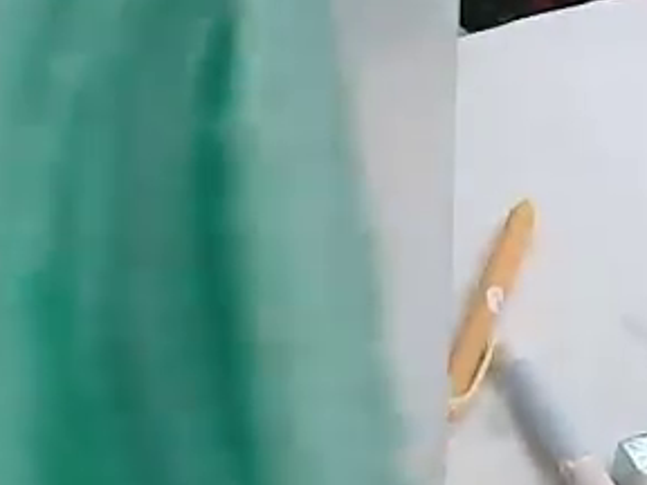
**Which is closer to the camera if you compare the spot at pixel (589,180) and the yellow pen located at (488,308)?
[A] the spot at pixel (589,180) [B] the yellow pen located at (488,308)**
B

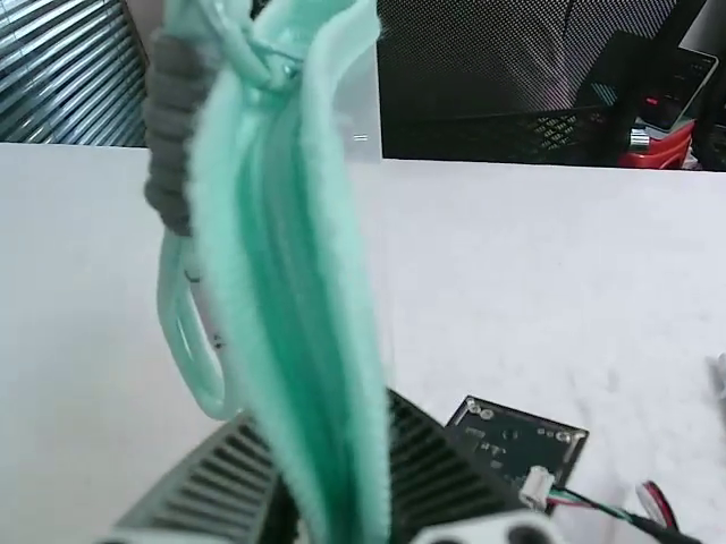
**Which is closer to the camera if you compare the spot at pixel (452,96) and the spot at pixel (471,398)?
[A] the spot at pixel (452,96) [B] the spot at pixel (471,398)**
B

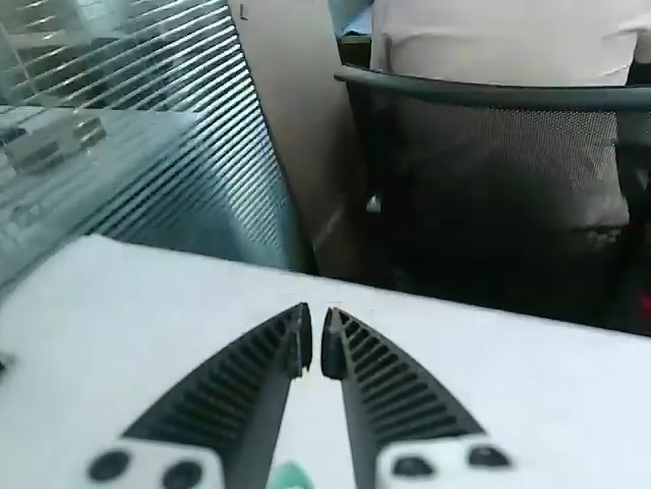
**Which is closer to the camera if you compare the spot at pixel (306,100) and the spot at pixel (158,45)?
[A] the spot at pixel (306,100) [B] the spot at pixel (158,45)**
B

